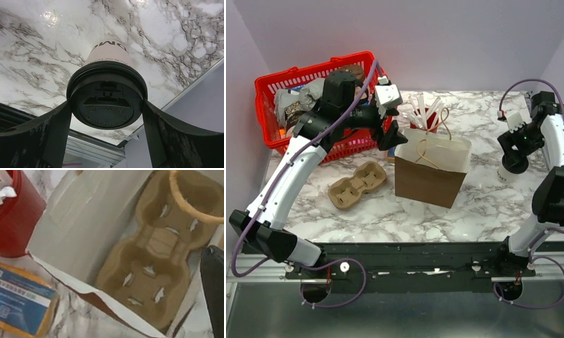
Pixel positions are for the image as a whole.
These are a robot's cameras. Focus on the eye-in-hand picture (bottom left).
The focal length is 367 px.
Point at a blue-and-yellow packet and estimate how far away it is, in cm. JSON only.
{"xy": [20, 300], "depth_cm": 46.2}
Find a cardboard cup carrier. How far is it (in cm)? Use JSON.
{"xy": [160, 251], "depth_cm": 45.8}
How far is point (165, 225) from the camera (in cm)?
50.9
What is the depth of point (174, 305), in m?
0.440
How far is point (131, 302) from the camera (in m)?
0.480
